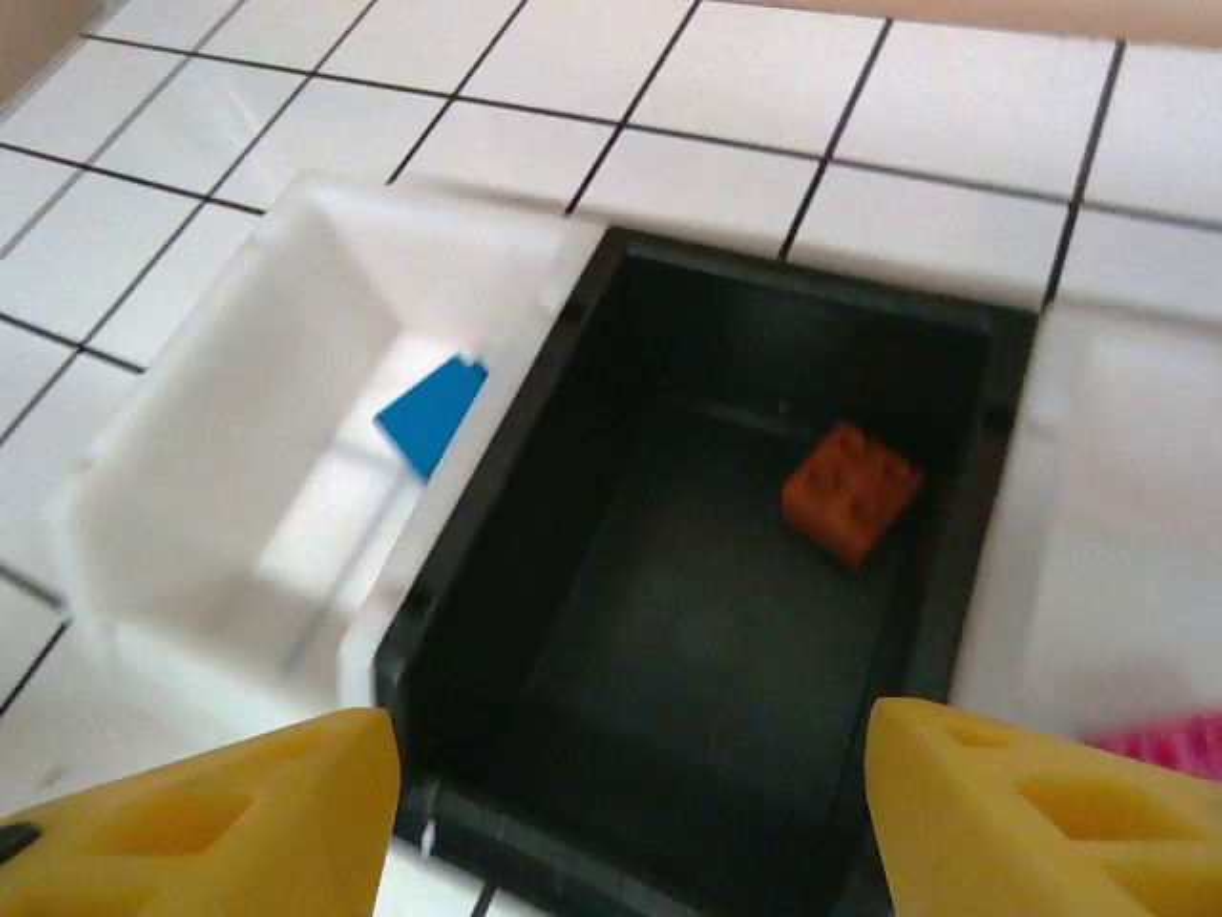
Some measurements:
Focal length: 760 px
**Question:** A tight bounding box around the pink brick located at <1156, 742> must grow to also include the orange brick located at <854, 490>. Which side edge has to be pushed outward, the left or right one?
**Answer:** left

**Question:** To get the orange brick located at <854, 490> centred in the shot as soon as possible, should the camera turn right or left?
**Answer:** right

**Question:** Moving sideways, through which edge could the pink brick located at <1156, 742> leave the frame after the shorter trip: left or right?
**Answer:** right

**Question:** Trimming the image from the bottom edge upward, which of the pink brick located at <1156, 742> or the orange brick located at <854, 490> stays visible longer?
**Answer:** the orange brick

